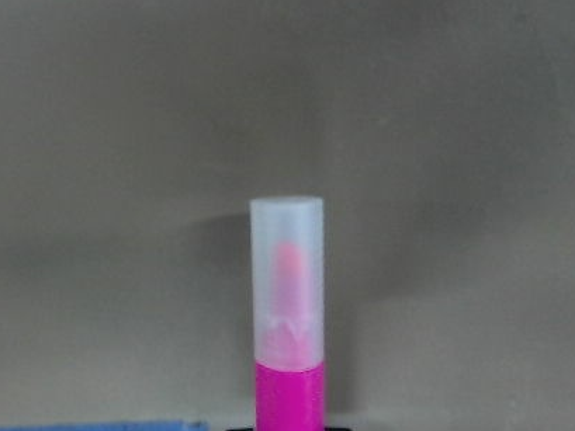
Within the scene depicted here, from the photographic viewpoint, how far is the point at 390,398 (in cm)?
16.1

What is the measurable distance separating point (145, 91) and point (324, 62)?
1.65 inches

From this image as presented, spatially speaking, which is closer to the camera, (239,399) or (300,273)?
(300,273)

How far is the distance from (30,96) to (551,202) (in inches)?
4.87

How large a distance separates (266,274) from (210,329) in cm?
2.8

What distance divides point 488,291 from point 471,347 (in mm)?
14

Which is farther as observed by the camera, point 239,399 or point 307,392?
point 239,399

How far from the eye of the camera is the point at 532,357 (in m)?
0.16

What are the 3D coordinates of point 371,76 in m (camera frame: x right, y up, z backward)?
(0.019, 0.031, -0.148)

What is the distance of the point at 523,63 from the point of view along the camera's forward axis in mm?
146

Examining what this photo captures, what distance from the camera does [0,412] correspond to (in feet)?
0.55

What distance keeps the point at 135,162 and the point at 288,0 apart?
0.05m

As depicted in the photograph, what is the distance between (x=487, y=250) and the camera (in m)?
0.15

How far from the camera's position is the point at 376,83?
14.9 cm

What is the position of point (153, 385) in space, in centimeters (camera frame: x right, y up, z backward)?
(-3.4, -4.4, -16.5)

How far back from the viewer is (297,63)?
0.15m

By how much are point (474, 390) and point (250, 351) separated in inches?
2.16

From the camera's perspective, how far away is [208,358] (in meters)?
0.16

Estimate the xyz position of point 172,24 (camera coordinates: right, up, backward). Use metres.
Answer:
(-0.026, 0.044, -0.149)

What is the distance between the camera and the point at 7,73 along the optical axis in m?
0.15
